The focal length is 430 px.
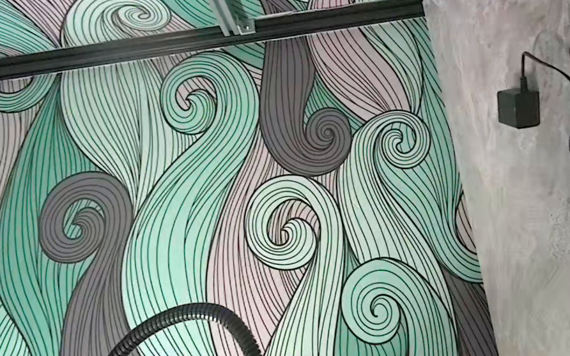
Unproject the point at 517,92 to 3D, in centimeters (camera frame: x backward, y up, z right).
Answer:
(-42.0, 8.5, 24.7)

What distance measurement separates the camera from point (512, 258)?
0.545 metres

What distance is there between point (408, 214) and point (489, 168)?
229 millimetres

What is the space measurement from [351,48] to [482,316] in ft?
1.818

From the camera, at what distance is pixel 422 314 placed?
2.469 ft

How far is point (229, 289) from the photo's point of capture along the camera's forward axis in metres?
0.825

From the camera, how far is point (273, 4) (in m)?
0.859

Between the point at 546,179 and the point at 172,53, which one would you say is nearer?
the point at 546,179

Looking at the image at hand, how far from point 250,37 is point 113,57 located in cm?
27.8

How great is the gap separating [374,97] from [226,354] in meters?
0.531

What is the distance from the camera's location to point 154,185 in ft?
2.924

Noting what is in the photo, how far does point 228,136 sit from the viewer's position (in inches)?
34.98

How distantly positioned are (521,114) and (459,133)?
0.965ft

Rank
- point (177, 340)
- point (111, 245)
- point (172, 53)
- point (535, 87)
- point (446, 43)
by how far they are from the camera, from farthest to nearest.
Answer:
point (172, 53) > point (111, 245) > point (177, 340) > point (446, 43) > point (535, 87)

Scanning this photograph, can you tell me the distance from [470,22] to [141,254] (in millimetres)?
688

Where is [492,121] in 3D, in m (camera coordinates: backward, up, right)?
(-0.548, 0.072, 0.284)

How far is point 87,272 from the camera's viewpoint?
2.877 ft

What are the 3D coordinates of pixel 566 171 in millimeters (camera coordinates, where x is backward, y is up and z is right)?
(-378, 6, 274)

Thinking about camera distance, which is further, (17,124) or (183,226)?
(17,124)

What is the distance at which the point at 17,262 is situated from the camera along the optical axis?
90.4 cm

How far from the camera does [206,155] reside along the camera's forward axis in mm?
887

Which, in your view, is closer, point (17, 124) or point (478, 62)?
point (478, 62)

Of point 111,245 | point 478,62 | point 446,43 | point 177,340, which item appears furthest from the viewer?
point 111,245
